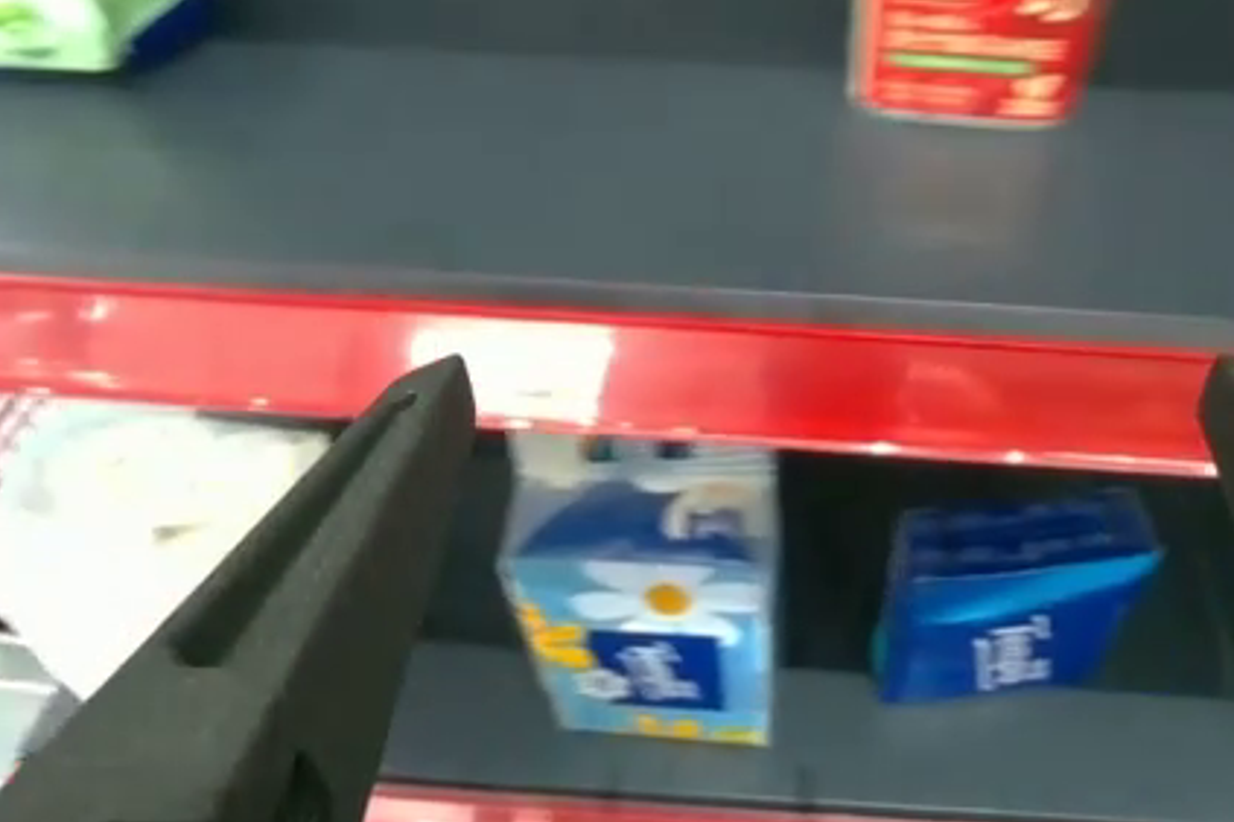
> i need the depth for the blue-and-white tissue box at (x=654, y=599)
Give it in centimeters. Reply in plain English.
Seen from the camera, the blue-and-white tissue box at (x=654, y=599) lies at a depth of 51cm.
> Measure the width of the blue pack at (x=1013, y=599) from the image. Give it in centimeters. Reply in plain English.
From the image, the width of the blue pack at (x=1013, y=599) is estimated at 16cm.
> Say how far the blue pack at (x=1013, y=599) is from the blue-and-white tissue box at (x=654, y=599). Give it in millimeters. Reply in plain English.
The distance of the blue pack at (x=1013, y=599) from the blue-and-white tissue box at (x=654, y=599) is about 213mm.
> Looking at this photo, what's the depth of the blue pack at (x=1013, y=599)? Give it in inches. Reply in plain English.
The distance from the camera to the blue pack at (x=1013, y=599) is 22in.
